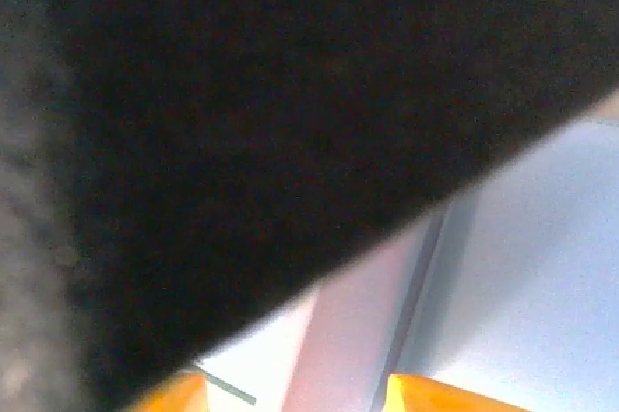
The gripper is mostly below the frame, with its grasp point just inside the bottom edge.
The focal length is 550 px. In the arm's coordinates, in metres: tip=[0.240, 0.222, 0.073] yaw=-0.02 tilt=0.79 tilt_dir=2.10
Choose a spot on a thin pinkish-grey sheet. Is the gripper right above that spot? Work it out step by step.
Thin pinkish-grey sheet: pixel (344, 370)
Spot straight below the gripper: (398, 368)
Gap right in the picture: about -0.009 m
Gap up in the picture: about 0.001 m
Picture right, in the arm's axes = (cos(yaw), sin(yaw)) = (cos(-0.02), sin(-0.02)) = (1.000, -0.020)
Picture up, in the arm's axes = (-sin(yaw), cos(yaw)) = (0.020, 1.000)
Move = gap right * picture right + gap up * picture up = -0.009 * (1.000, -0.020) + 0.001 * (0.020, 1.000) = (-0.009, 0.001) m
Goal = tip + move = (0.240, 0.222) + (-0.009, 0.001) = (0.231, 0.223) m
Length of the move = sqrt((-0.009)^2 + 0.001^2) = 0.009 m
Lined up (within 0.02 m)? 0.009 < 0.02, so yes
